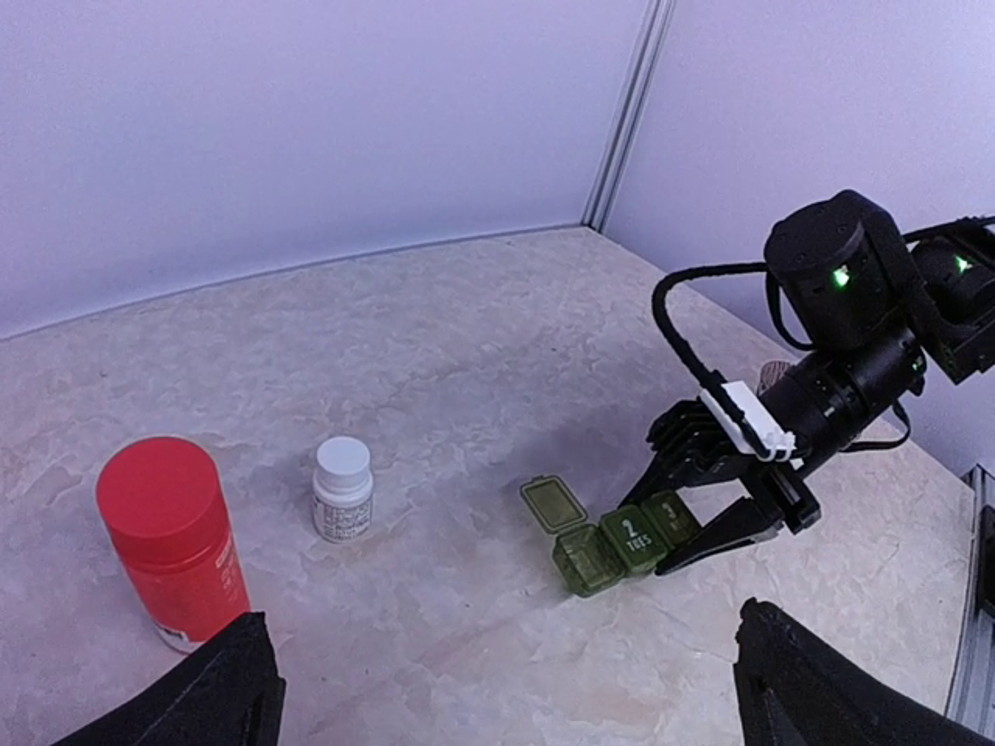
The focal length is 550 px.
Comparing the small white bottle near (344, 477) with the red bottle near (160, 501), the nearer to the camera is the red bottle.
